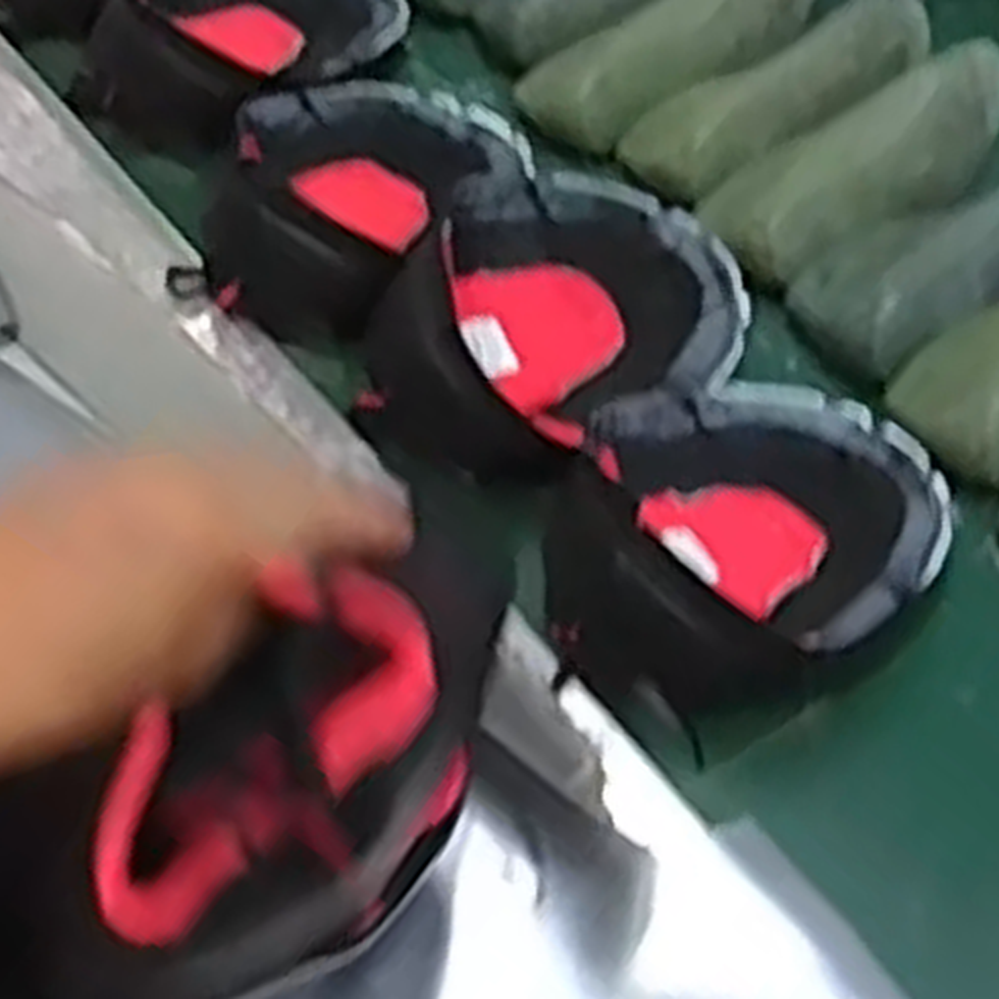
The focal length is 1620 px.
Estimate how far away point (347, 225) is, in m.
0.99
